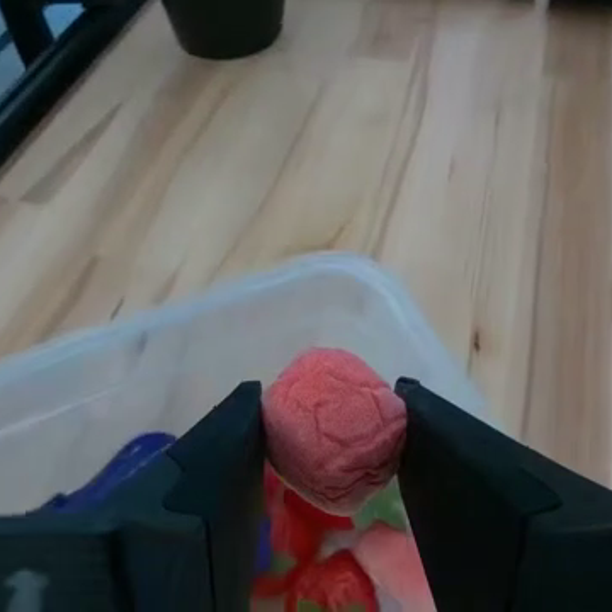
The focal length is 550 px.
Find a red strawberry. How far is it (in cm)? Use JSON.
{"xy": [332, 587], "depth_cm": 17.7}
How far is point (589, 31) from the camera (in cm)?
40.1
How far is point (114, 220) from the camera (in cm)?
32.1
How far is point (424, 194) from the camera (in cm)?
31.7
